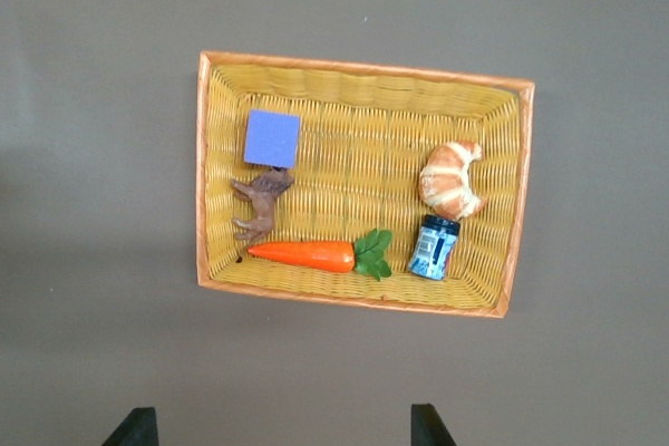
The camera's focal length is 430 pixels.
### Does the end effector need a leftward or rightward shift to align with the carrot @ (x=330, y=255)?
right

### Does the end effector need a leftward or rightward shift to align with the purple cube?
left

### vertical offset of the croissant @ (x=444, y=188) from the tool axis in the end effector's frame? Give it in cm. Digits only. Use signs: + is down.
-9.8

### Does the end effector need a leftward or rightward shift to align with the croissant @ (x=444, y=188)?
right

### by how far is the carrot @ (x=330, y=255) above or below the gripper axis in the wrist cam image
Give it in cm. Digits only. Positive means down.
-1.1

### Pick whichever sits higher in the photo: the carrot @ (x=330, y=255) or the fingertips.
the carrot @ (x=330, y=255)

